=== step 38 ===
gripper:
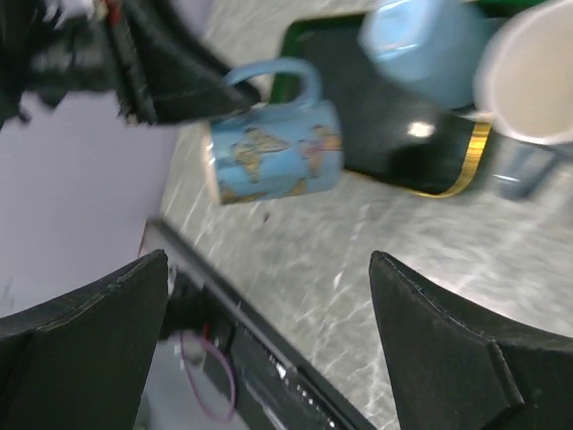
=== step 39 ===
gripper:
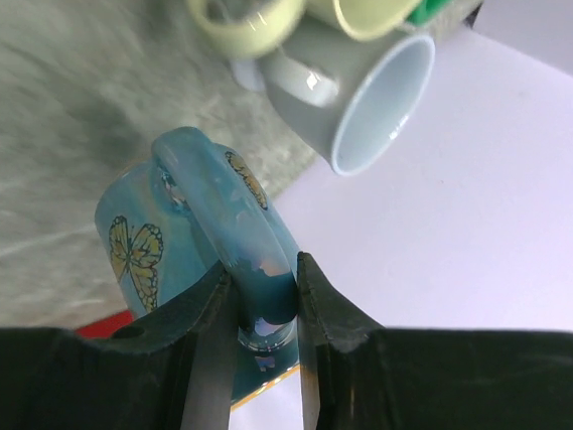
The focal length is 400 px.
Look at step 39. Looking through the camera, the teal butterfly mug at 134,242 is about 165 mm away.
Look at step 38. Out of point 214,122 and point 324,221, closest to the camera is point 214,122.
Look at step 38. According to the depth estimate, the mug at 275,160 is 325 mm from the camera.
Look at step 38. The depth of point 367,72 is 461 mm.
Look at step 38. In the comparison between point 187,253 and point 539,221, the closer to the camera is point 539,221.
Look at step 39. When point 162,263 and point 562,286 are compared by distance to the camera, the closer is point 162,263.
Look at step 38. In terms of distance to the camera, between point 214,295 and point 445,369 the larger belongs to point 214,295.
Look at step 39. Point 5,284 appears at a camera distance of 222 mm.
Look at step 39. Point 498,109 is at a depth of 480 mm.
